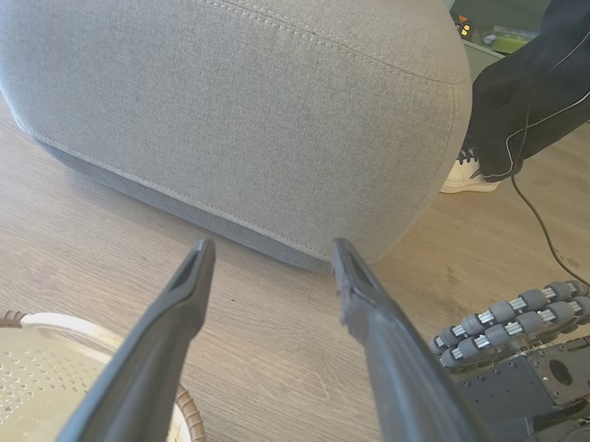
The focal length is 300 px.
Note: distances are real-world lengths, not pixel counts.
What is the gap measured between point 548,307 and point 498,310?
48 mm

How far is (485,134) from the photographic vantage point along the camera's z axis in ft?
2.311

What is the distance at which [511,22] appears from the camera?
4.200ft

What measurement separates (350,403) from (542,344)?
23.3 cm

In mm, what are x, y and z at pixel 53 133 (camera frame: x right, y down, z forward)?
(-312, -113, 365)

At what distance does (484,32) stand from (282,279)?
1.526 metres

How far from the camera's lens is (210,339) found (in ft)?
1.282

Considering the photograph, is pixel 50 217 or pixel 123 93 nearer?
pixel 123 93

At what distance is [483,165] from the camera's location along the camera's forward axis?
736 millimetres

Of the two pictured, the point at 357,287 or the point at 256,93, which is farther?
the point at 256,93

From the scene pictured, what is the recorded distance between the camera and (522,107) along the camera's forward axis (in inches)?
24.67

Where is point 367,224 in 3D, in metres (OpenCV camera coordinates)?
(0.077, 0.004, 0.326)

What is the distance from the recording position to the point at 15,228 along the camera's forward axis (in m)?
0.411

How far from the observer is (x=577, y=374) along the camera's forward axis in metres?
0.300

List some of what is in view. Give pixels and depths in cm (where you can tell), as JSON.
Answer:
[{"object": "thin cable", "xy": [550, 245]}, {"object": "grey seat", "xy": [235, 110], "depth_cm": 27.3}]

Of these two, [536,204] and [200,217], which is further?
[536,204]

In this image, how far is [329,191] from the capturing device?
302mm

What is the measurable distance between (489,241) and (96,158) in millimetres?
782
